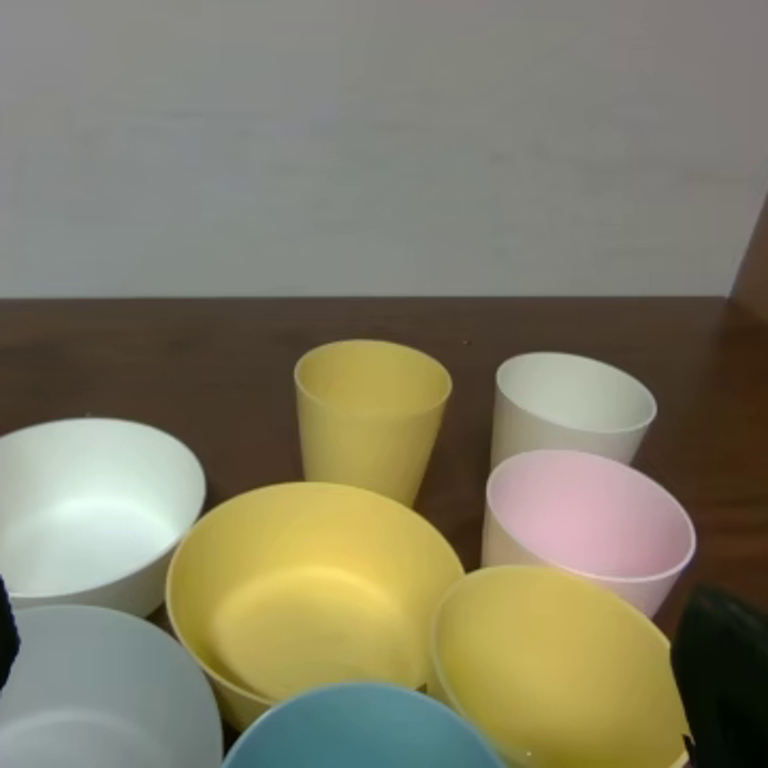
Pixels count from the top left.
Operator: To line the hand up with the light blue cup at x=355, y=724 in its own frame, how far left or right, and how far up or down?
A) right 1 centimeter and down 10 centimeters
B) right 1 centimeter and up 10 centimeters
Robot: A
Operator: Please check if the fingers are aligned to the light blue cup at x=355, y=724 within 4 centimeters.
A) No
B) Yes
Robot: A
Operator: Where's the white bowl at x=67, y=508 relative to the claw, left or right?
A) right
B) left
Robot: B
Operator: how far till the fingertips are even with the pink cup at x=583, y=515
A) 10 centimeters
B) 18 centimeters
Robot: B
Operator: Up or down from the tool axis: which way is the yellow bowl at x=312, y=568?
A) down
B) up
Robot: A
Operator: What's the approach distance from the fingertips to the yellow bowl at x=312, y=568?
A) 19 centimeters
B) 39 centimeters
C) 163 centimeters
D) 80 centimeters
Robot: A
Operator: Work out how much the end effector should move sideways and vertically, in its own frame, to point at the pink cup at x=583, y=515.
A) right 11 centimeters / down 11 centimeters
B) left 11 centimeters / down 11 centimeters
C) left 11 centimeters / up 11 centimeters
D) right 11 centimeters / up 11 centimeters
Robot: A
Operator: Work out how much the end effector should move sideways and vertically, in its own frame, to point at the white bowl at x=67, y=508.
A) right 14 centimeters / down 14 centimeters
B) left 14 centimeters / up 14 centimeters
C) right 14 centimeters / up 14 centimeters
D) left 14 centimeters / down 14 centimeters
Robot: D
